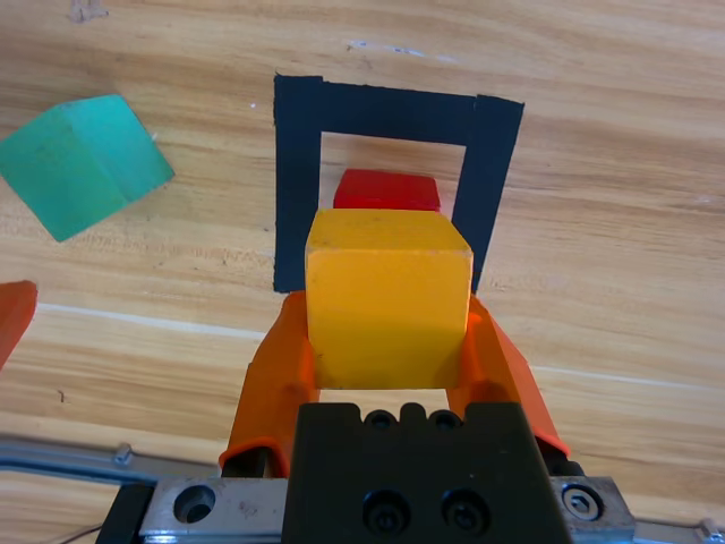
Find how much deeper the spot at pixel column 573, row 406 is than the yellow cube at column 387, row 296 in this image.
1: 136 mm 2: 288 mm 3: 609 mm 4: 1289 mm
Answer: 1
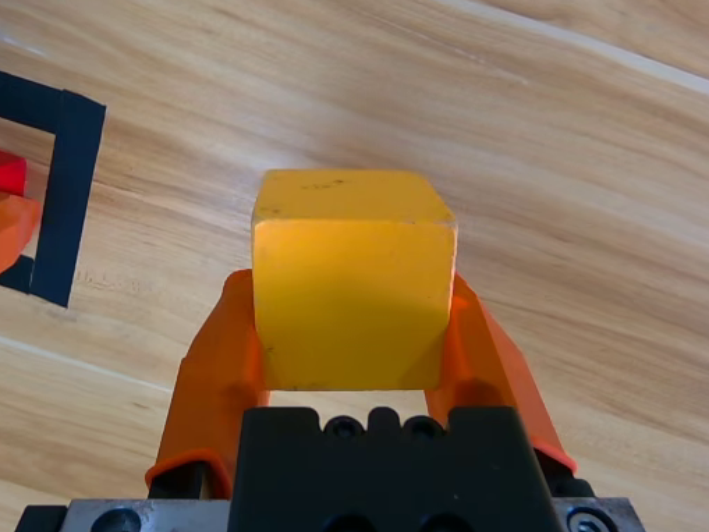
Find how much deeper the spot at pixel column 672, row 446 is than the spot at pixel column 71, row 50 in this image.
1: 15 mm 2: 32 mm 3: 65 mm
Answer: 3
